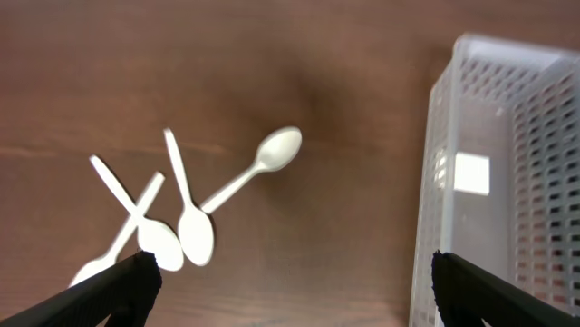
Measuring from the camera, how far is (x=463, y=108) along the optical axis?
14.67 inches

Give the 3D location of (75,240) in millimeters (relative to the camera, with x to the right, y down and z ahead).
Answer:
(-245, 86, 328)

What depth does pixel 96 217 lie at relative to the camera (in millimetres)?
335

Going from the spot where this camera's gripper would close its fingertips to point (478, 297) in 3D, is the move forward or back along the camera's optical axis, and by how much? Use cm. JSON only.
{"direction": "back", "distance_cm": 2.3}

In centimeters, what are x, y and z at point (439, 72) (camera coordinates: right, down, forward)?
(19.7, -12.2, 39.0)

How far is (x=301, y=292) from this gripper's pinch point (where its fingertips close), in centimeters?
24.4

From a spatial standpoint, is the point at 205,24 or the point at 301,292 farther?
the point at 205,24

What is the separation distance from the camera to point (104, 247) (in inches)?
12.86

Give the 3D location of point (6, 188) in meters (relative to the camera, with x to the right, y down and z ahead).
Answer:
(-0.338, 0.029, 0.344)

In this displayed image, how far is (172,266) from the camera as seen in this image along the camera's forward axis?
31.9 cm

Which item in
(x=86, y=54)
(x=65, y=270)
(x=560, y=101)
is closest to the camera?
(x=560, y=101)

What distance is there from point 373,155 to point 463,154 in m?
0.11

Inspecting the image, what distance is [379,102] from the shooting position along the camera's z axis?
378 mm

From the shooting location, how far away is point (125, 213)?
13.25 inches

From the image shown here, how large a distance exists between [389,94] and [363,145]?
0.260ft

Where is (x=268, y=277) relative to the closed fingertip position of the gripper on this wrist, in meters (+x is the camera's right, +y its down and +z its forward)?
(-0.025, 0.089, 0.224)

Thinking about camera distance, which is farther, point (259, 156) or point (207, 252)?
point (259, 156)

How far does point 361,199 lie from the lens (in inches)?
13.52

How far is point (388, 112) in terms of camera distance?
37.4cm

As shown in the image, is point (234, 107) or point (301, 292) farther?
point (234, 107)

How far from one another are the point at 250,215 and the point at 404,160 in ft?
0.64

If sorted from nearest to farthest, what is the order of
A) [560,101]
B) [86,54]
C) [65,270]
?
[560,101] < [65,270] < [86,54]

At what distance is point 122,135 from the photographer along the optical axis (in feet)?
1.19

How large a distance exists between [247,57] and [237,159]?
143 mm

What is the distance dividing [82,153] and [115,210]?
86 millimetres

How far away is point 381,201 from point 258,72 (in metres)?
0.23

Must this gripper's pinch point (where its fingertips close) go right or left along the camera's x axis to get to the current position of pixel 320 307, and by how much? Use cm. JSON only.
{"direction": "right", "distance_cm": 3.0}
